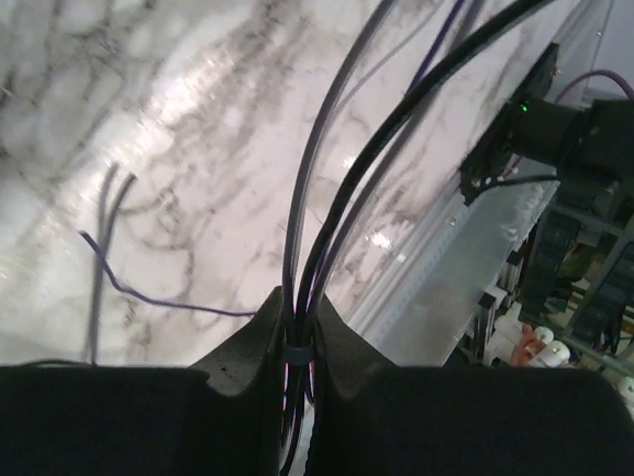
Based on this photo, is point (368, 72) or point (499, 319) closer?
point (368, 72)

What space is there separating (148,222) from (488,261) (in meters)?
0.70

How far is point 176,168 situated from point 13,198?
0.06 meters

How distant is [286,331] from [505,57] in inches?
15.42

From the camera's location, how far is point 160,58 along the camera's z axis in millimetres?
154

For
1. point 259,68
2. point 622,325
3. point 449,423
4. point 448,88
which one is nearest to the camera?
point 449,423

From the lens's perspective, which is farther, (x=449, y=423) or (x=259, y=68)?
(x=259, y=68)

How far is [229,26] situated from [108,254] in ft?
0.34

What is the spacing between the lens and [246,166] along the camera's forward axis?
21.1cm

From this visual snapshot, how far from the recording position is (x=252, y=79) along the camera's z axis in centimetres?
19.0

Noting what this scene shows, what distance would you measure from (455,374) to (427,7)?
289 mm

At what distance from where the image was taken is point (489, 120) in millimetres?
442

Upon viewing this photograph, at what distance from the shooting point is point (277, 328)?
0.356 feet

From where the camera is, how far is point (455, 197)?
0.47 metres

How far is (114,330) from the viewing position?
19.2 centimetres

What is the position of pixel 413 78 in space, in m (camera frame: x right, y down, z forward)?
(0.066, -0.108, 0.294)

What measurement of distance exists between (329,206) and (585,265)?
157.49 inches

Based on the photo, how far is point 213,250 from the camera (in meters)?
0.22

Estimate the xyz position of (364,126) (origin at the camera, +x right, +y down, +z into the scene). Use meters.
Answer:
(0.030, -0.070, 0.274)

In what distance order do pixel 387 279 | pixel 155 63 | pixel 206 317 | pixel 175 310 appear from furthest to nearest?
pixel 387 279
pixel 206 317
pixel 175 310
pixel 155 63

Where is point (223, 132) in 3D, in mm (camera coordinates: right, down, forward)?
(-42, -47, 191)

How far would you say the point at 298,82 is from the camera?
213 mm

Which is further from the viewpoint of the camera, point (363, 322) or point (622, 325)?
point (622, 325)
